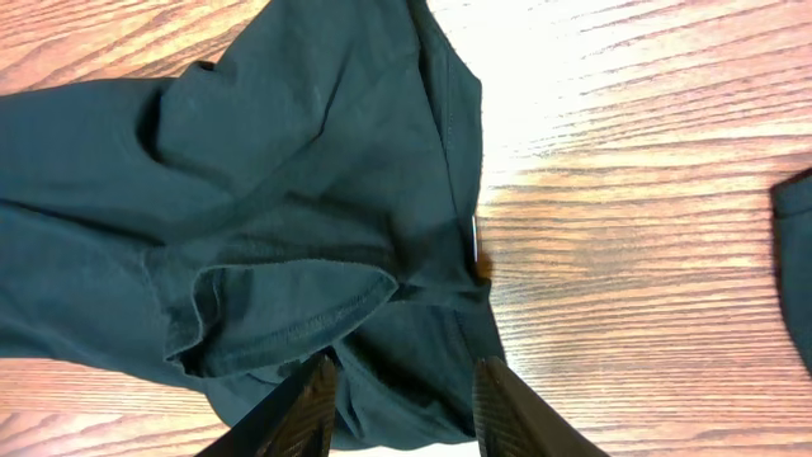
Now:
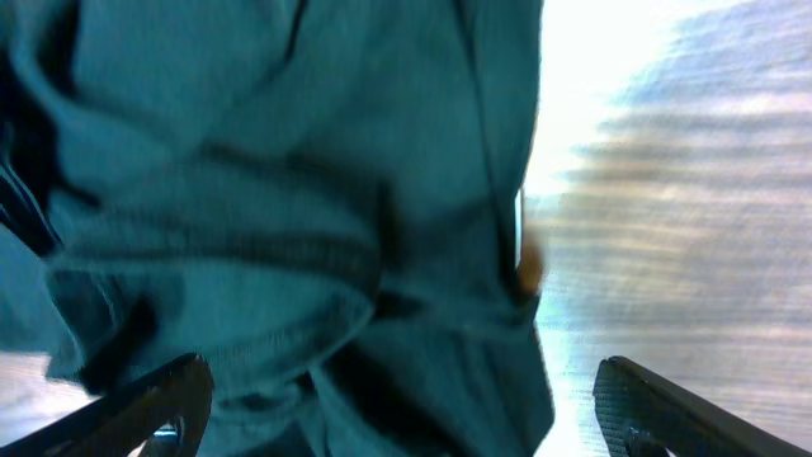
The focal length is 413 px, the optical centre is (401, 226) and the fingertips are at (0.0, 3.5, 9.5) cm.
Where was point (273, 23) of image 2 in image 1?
[312, 114]
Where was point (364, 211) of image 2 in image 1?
[382, 230]
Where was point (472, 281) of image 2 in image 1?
[449, 272]
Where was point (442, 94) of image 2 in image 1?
[422, 157]
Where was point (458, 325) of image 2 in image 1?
[441, 301]
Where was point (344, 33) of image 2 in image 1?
[359, 120]
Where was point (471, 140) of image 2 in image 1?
[442, 185]
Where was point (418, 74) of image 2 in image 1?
[407, 145]
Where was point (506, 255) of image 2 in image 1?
[468, 256]
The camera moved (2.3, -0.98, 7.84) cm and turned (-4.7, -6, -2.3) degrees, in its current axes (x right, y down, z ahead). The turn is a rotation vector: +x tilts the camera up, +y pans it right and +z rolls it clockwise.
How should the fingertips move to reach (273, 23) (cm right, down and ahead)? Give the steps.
In image 1: (312, 114)
Lens distortion: small
Corrected for the turn = (312, 114) rotated by (4.7, 6, 2.3) degrees = (360, 76)
Parallax in x = 360 - 273 = 87 px
Pixels from centre = 360 - 401 = -41 px
Depth = (focal length * move right - pixels from centre * move ahead) / parallax = (413 * 2.3 - (-41) * 7.84) / 87 = (949.9 - (-321.44)) / 87 = 1271.34 / 87 = 14.6 cm
Right of the camera = (x - centre x) * depth / focal length = (273 - 401) * 14.6 / 413 = -4.5 cm
Down from the camera = (y - centre y) * depth / focal length = (23 - 226) * 14.6 / 413 = -7.2 cm
From the fingertips = (right, down, depth) - fingertips = (-4.5, -7.2, 14.6) - (0.0, 3.5, 9.5) = (-4.5, -10.7, 5.1) cm
Between the fingers? no
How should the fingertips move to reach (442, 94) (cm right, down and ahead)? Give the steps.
In image 1: (422, 157)
Lens distortion: small
Corrected for the turn = (422, 157) rotated by (4.7, 6, 2.3) degrees = (470, 122)
Parallax in x = 470 - 442 = 28 px
Pixels from centre = 470 - 401 = 69 px
Depth = (focal length * move right - pixels from centre * move ahead) / parallax = (413 * 2.3 - 69 * 7.84) / 28 = (949.9 - 540.96) / 28 = 408.94 / 28 = 14.6 cm
Right of the camera = (x - centre x) * depth / focal length = (442 - 401) * 14.6 / 413 = 1.4 cm
Down from the camera = (y - centre y) * depth / focal length = (94 - 226) * 14.6 / 413 = -4.7 cm
From the fingertips = (right, down, depth) - fingertips = (1.4, -4.7, 14.6) - (0.0, 3.5, 9.5) = (1.4, -8.2, 5.1) cm
Between the fingers? no
